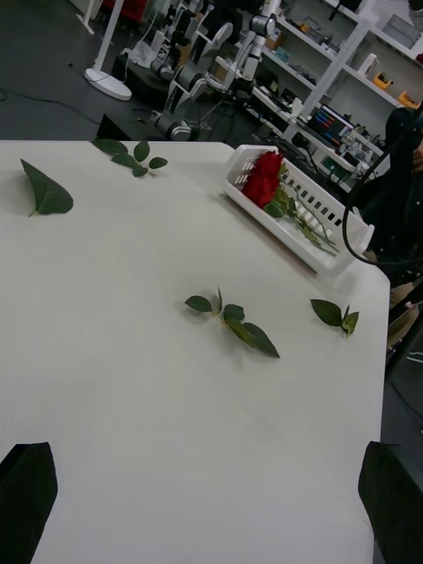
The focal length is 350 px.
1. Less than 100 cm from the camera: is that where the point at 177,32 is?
no
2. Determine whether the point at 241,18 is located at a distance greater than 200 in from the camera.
no
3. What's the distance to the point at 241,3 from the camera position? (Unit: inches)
Approximately 78.8 in.
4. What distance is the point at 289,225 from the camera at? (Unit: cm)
The camera is 91.5 cm from the point at 289,225.
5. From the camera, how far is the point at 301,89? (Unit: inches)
I'd say 207.0 in.
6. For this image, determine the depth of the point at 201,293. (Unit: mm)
About 524 mm.
